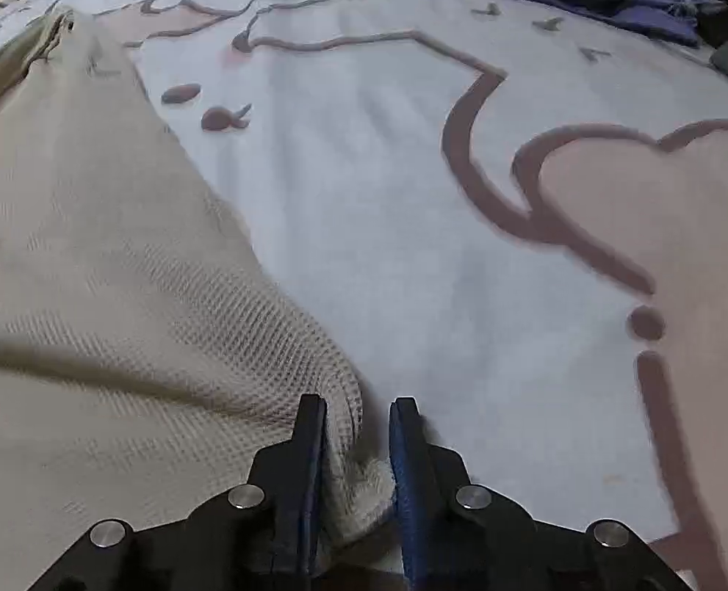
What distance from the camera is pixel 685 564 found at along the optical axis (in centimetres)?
8.0

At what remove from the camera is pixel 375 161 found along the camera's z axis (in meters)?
0.173

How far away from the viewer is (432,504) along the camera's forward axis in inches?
3.00

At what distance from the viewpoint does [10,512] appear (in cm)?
9.3

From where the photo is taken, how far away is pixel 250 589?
0.204 feet

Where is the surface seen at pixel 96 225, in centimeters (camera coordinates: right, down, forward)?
(-10.4, -2.8, 15.3)

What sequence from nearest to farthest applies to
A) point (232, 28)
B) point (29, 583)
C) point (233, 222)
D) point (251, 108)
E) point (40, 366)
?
point (29, 583)
point (40, 366)
point (233, 222)
point (251, 108)
point (232, 28)

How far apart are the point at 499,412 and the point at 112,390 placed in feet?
0.356

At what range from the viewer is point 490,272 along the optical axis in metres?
0.140

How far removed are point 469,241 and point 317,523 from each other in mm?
102

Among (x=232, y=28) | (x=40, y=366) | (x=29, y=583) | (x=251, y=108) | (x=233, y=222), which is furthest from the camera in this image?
(x=232, y=28)

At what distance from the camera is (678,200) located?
0.507 feet

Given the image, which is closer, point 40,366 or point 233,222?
point 40,366

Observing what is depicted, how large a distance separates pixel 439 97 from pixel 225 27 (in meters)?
0.181

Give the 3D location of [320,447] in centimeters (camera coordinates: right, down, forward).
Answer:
(-0.9, 3.3, 9.5)

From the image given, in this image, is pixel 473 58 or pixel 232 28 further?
pixel 232 28

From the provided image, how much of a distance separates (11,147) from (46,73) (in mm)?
100

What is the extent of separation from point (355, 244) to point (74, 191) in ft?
0.429

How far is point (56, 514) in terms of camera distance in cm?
9.4

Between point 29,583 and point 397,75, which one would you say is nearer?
point 29,583

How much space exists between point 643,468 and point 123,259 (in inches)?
6.80

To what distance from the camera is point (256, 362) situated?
0.115m

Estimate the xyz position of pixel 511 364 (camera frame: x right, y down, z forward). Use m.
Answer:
(0.041, 0.019, 0.121)
